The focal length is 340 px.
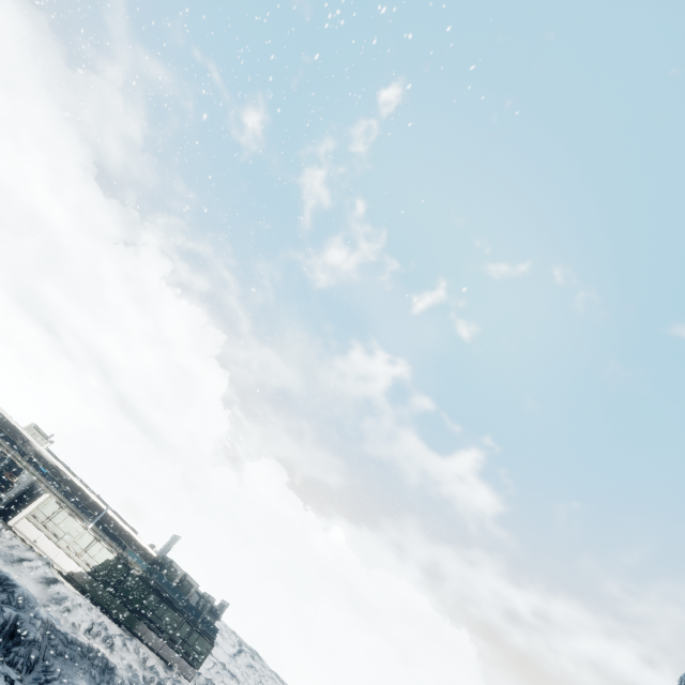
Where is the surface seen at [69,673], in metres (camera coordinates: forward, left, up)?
(12.98, 10.37, -12.56)

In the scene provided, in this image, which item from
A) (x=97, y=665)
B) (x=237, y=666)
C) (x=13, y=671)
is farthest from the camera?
(x=237, y=666)

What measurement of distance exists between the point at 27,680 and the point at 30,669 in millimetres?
347

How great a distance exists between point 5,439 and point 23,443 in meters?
5.11

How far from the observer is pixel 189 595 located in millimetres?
30406

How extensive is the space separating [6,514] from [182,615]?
15.3 m

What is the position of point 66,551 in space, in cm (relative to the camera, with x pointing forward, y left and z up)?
(2569, 2067, -1569)

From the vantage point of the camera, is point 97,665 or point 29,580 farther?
point 29,580

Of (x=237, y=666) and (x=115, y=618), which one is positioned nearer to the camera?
(x=115, y=618)

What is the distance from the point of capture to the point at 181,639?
2755 cm

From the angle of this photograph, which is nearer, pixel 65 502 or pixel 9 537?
pixel 9 537

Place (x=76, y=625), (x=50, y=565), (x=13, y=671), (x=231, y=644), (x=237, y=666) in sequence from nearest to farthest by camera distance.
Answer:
(x=13, y=671) → (x=76, y=625) → (x=50, y=565) → (x=237, y=666) → (x=231, y=644)

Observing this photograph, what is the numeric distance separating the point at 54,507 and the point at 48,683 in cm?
1833

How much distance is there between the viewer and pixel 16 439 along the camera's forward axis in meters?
27.9

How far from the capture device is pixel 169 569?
30.3 m

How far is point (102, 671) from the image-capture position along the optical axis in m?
14.4

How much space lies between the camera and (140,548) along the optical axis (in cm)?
3016

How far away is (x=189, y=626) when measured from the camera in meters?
28.1

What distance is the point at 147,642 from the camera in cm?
2636

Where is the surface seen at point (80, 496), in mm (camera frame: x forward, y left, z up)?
(29016, 22170, -13012)

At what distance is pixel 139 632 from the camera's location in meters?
26.3

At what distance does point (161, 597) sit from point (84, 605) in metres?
5.79

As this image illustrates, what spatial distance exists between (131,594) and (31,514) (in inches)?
380
